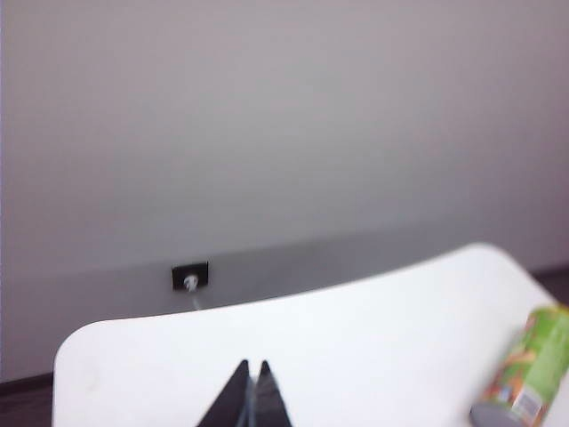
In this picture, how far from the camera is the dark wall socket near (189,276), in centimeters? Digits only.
98.4
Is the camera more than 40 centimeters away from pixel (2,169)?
yes
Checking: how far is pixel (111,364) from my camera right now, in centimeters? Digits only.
48.3
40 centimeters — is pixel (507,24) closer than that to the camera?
no
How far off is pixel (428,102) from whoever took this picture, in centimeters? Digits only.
88.2
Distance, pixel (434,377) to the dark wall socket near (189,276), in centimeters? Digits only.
63.5
